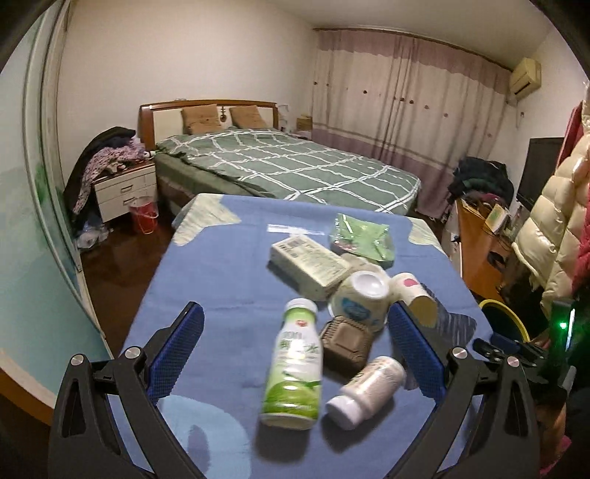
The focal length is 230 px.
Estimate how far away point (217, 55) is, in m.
1.800
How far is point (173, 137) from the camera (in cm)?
179.4
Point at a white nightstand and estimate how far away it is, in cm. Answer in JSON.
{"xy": [125, 192], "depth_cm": 147.9}
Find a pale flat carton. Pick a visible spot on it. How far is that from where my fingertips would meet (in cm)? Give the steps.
Where the fingertips would meet: at (292, 302), depth ≈ 13.1 cm
Pale flat carton: at (310, 265), depth ≈ 34.2 cm
Forward = object depth − fingertip depth = 34.2 − 13.1 = 21.1 cm
Right of the fingertips ≈ 2.7 cm
Down from the fingertips ≈ 0.0 cm
Straight-line distance = √(forward² + right² + down²) = √(21.1² + 2.7² + 0.0²) = 21.3 cm
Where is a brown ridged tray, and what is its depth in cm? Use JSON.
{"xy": [347, 341], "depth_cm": 24.1}
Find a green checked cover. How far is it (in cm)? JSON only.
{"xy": [288, 170], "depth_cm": 149.2}
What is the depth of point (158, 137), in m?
1.766
